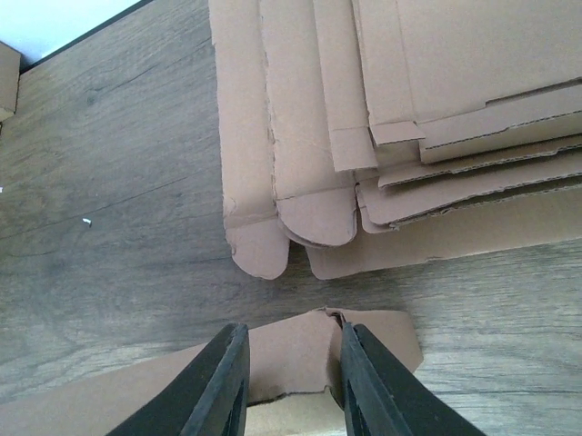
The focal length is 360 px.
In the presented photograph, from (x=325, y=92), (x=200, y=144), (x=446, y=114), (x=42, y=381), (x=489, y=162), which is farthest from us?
(x=42, y=381)

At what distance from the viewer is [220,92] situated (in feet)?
1.040

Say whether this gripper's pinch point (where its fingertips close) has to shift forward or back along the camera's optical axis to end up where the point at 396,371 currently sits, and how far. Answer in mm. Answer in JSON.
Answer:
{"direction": "back", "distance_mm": 28}

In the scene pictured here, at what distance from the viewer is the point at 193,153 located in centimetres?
32.2

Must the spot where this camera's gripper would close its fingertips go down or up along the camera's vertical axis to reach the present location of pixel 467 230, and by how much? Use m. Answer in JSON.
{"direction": "up", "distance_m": 0.027}

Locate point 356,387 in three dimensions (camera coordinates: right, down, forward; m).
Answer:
(0.016, 0.041, 0.086)

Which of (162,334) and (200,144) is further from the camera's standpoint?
(200,144)

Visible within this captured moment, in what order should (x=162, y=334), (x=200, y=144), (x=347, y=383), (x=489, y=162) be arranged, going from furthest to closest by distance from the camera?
(x=200, y=144)
(x=162, y=334)
(x=489, y=162)
(x=347, y=383)

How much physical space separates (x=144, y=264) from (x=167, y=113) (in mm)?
147

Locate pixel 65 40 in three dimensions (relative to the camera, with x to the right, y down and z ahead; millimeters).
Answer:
(-301, -239, 472)

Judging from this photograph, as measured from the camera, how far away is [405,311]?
221 mm

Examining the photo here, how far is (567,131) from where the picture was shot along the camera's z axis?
0.570 ft

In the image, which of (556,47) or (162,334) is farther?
(162,334)

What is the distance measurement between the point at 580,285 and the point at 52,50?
0.632m

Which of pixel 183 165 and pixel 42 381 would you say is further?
pixel 42 381

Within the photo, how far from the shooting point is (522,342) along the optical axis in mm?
193

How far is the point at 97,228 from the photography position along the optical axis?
358 millimetres

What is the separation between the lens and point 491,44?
215mm

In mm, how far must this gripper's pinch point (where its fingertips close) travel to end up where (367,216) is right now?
127

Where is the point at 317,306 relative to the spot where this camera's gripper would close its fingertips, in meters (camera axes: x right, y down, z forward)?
(0.018, 0.027, 0.151)

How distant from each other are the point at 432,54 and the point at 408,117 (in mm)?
46

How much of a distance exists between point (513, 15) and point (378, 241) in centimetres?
15.9

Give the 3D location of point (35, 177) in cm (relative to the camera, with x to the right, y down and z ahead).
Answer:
(-30.5, -4.9, 42.2)

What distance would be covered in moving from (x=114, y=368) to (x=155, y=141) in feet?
0.701

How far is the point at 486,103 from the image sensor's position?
0.210 meters

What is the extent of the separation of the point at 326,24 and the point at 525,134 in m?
0.163

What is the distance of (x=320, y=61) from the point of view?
0.259 metres
